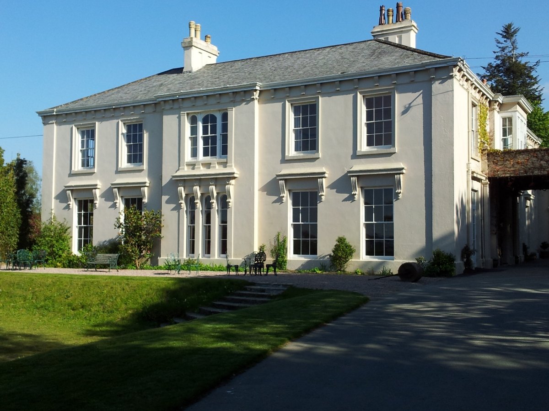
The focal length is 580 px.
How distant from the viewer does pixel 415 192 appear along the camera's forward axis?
1989cm

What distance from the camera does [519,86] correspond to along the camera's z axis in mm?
56656

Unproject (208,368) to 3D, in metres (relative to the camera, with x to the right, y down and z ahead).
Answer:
(-0.85, 2.09, 7.36)

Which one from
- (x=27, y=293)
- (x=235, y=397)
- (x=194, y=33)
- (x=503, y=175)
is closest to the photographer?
(x=235, y=397)

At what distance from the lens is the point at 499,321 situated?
9.91 metres

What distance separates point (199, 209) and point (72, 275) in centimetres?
598

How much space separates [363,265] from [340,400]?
1475cm

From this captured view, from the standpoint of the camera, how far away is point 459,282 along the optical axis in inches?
639

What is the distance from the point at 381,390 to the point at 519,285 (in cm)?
1032

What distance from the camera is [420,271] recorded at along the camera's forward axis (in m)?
17.1

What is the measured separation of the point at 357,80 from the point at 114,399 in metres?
16.8

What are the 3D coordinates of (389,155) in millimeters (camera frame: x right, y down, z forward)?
(4087, -1770, 20516)

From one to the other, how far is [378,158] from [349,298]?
8.91 metres

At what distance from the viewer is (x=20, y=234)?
1148 inches

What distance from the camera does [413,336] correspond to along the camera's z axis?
8.87m

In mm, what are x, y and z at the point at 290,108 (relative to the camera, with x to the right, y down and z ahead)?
(617, -3784, 22500)

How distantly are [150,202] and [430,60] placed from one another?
13168 mm

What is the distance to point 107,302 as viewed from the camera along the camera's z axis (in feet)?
56.5

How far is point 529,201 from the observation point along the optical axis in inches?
1249

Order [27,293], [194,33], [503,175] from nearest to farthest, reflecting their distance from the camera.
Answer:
[27,293] < [503,175] < [194,33]

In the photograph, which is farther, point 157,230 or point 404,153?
point 157,230

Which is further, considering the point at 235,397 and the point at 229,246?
the point at 229,246
